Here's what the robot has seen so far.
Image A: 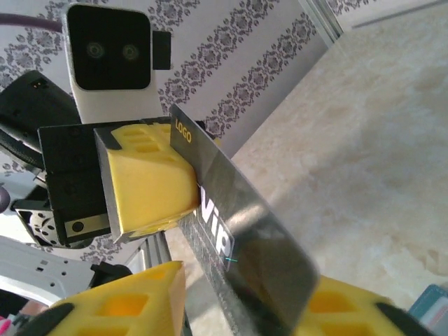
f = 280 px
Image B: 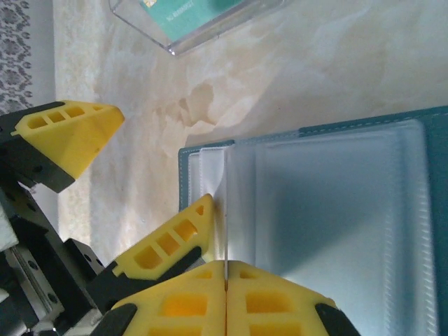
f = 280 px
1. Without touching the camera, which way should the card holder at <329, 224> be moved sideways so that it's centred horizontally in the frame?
left
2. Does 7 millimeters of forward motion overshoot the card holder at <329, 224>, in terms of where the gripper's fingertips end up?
nope
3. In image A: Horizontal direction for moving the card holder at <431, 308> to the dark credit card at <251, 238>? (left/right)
left
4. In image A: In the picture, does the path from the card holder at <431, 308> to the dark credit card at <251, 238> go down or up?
up
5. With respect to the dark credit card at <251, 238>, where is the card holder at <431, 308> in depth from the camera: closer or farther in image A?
farther
